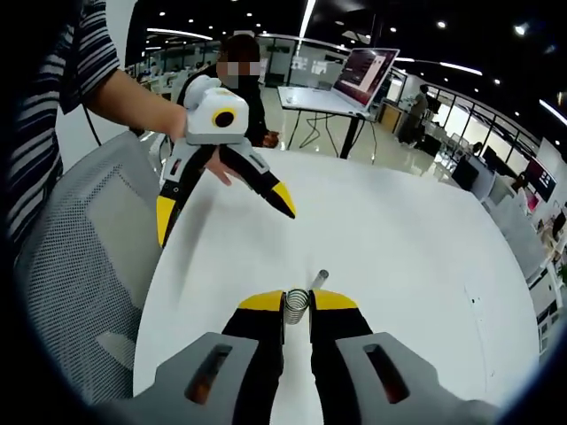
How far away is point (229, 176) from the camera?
396mm

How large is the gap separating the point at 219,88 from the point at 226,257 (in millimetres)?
225

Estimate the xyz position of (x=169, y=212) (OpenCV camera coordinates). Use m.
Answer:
(-0.120, 0.004, 0.158)

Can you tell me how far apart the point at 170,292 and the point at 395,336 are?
1.026 ft

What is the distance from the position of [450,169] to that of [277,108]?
444.9 cm

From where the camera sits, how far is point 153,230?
0.244 m

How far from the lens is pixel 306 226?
32.4 centimetres

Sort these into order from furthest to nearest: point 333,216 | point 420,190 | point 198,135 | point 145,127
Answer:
point 420,190 → point 333,216 → point 145,127 → point 198,135

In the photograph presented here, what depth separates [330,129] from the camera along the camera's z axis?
115.27 inches

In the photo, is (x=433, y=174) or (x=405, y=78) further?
(x=405, y=78)

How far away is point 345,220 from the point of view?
349 mm

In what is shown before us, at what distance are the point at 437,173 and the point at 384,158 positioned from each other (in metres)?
1.549

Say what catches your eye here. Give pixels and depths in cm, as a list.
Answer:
- pin [321,277]: 19.1 cm
- spring [297,305]: 11.2 cm

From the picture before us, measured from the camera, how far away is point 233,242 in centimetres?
27.4

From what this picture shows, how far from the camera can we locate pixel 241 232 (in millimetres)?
290

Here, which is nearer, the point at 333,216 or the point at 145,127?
the point at 145,127

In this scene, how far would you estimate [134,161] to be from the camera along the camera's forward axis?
205mm

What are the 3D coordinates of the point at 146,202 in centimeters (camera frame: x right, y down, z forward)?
(-23.1, -1.1, 23.5)
